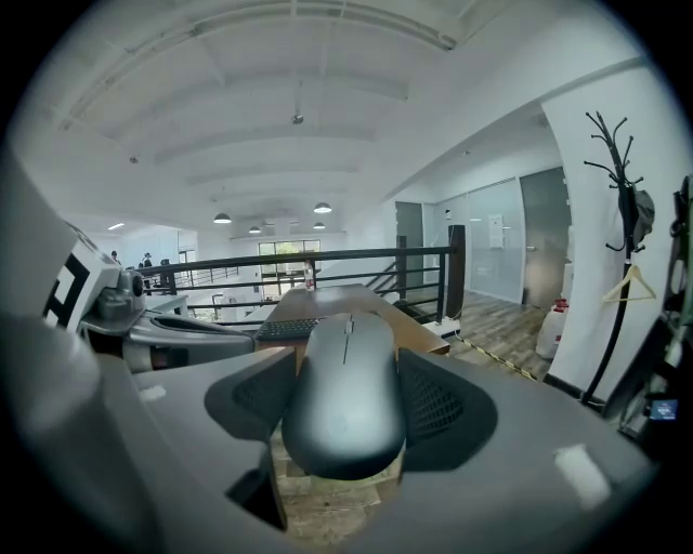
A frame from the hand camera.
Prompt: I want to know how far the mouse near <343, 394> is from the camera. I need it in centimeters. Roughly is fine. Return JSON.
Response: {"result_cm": 7}

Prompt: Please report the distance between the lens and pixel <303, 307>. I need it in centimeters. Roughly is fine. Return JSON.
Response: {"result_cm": 82}

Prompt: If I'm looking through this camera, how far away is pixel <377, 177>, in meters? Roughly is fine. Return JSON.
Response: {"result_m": 3.47}

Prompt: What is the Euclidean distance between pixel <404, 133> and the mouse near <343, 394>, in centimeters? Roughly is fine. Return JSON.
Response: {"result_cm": 333}

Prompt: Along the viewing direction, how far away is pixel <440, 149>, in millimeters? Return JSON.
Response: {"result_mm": 1566}

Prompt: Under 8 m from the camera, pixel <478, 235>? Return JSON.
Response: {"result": true}

